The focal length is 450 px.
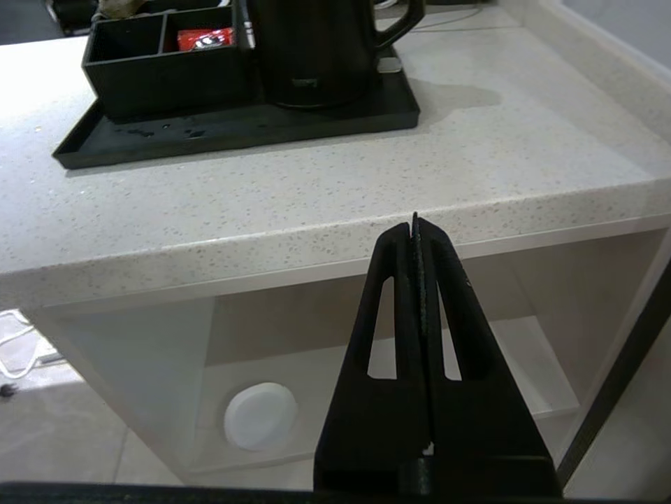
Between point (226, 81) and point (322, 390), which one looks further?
point (322, 390)

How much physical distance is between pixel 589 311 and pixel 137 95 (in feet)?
1.972

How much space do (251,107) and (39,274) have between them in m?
0.263

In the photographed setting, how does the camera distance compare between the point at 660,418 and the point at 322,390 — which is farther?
the point at 322,390

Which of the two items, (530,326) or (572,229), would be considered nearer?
(572,229)

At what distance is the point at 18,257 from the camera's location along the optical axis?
36.3cm

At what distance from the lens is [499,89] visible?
0.473 m

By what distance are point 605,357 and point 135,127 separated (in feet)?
1.999

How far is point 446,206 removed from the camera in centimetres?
33.7

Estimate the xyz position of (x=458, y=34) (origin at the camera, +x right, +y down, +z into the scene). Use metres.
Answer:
(0.167, -0.295, 0.600)

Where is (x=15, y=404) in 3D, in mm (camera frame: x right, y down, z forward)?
(-864, 415, 1291)

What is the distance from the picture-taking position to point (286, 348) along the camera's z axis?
711 millimetres

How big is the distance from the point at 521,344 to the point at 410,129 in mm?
437

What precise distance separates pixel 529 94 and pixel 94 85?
1.506 ft

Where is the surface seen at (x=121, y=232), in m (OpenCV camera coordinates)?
(-0.167, -0.015, 0.369)

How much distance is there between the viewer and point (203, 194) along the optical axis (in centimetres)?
39.3

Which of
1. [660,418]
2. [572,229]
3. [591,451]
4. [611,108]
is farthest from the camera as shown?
[591,451]

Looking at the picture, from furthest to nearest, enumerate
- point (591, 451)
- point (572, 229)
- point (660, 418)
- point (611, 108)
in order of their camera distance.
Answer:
1. point (591, 451)
2. point (660, 418)
3. point (611, 108)
4. point (572, 229)

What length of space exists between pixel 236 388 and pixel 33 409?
3.020 ft

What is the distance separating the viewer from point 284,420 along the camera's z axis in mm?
624

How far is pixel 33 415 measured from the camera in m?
1.261

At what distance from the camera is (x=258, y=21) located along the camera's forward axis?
45.0cm

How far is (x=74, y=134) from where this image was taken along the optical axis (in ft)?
1.542
